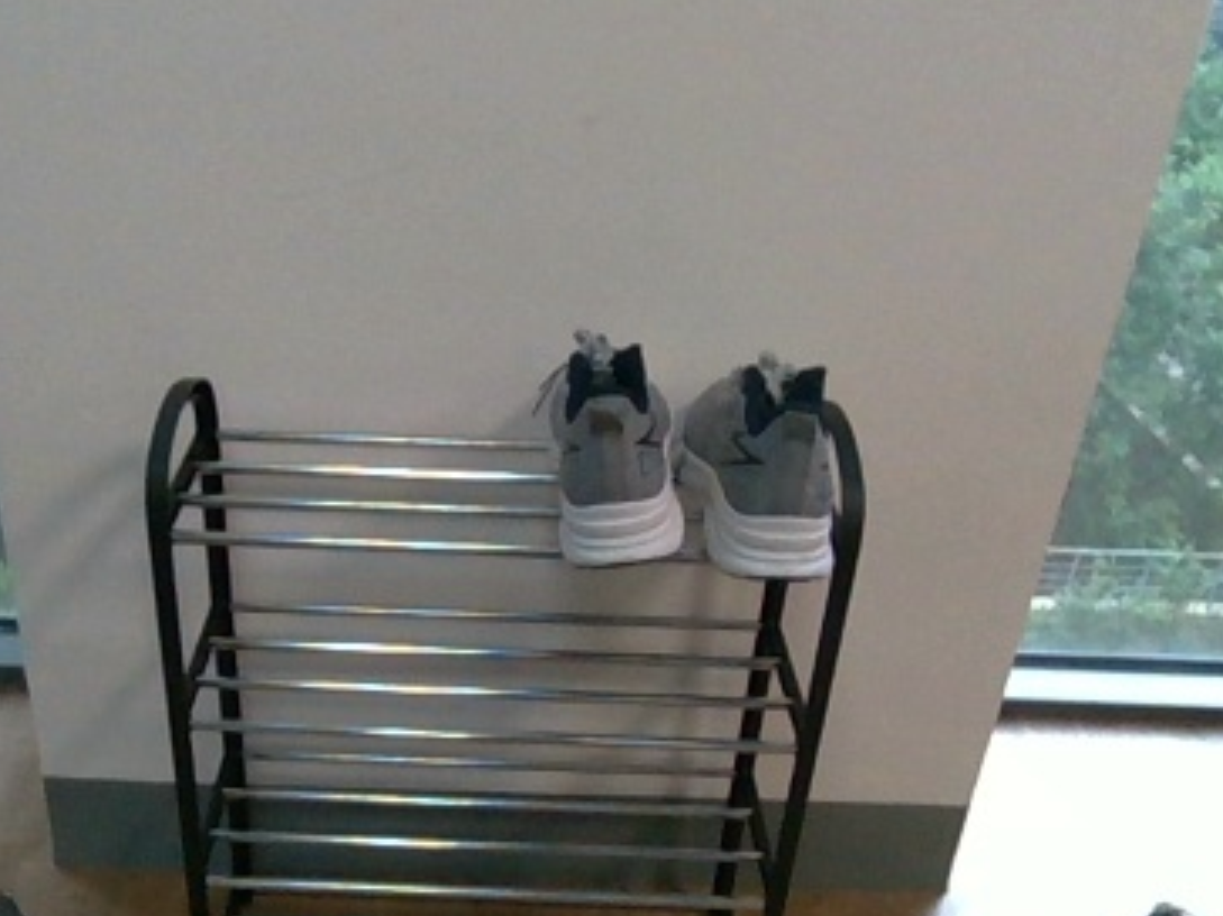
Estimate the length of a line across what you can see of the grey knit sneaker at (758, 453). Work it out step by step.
True size ≈ 14.2 cm
Edge pixels: (758, 365), (758, 577)
Apparent size = 577 - 365 = 212 px
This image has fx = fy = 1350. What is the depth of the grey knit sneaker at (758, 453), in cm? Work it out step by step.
Distance from the camera = focal length × true size / apparent size = 1350 × 14.2 / 212 = 90.4 cm
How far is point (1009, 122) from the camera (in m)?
0.89
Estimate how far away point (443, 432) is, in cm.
104.5
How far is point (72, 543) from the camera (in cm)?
111.5
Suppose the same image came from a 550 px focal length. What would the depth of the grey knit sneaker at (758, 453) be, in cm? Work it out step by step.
Distance from the camera = focal length × true size / apparent size = 550 × 14.2 / 212 = 36.8 cm
